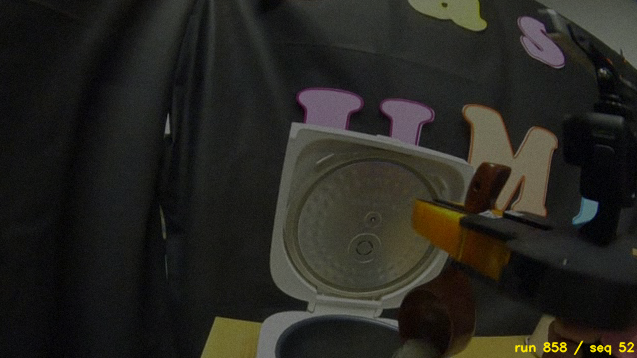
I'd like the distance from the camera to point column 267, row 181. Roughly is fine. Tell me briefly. Its depth is about 0.69 meters.
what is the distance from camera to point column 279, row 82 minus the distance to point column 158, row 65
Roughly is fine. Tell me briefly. Point column 279, row 82 is 0.17 meters farther back.
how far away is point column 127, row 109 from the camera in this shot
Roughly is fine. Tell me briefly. Looks like 0.51 meters.
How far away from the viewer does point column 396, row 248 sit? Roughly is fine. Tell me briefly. Its depth is about 0.38 meters.
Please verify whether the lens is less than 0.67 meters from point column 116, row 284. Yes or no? Yes.
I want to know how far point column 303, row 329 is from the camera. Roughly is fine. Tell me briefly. That's 0.32 meters.
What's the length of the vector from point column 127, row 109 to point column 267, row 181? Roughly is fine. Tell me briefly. ~0.34 meters
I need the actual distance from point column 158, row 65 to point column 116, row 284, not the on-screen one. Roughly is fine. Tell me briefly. About 0.50 meters apart.
